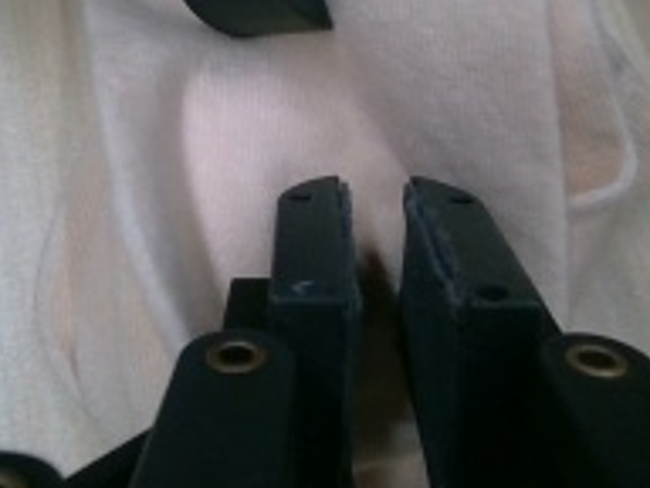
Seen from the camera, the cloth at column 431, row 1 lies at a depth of 3.2 inches.
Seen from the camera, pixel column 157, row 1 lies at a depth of 4.5 inches.
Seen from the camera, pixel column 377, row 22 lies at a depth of 3.3 inches.
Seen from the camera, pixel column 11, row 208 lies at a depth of 4.7 inches.
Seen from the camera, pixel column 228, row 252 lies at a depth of 3.9 inches.
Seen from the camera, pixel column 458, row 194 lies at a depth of 3.3 inches.
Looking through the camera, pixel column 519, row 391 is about 2.8 inches away.
